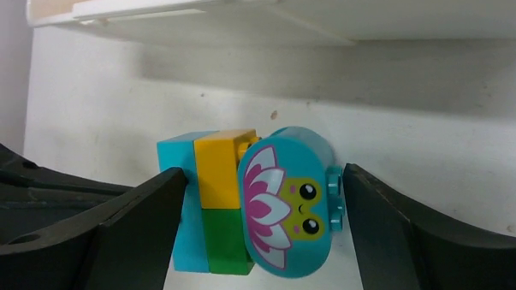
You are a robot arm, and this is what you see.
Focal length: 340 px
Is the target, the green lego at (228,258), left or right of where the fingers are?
left
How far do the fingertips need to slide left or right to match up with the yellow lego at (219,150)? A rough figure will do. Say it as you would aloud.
two centimetres to the left
